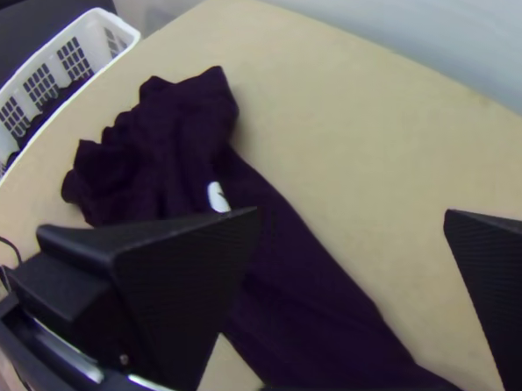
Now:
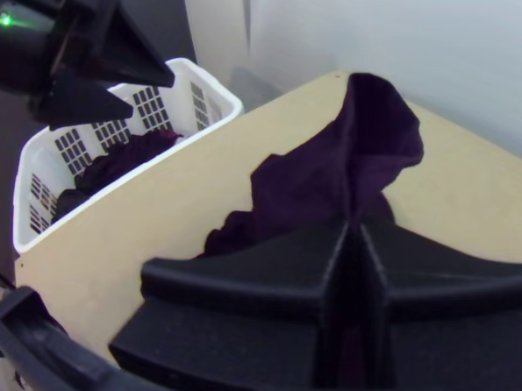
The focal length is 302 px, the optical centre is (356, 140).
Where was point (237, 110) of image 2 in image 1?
[136, 39]
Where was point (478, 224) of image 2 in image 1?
[323, 102]
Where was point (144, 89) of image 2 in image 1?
[65, 44]
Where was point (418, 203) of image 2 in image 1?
[270, 88]
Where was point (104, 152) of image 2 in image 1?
[39, 110]
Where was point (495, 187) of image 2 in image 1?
[347, 71]
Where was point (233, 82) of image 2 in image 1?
[147, 21]
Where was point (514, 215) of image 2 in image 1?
[362, 93]
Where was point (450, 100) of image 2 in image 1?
[315, 2]
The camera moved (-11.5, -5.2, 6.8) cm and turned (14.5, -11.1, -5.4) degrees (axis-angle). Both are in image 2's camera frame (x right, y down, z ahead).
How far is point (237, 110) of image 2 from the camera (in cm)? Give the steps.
Same point in image 1: (136, 39)
Lens distortion: too large to triangulate
Depth ≈ 52.1 cm
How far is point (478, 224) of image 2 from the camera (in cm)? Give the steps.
Same point in image 1: (323, 102)
Lens distortion: too large to triangulate
Depth ≈ 34.0 cm
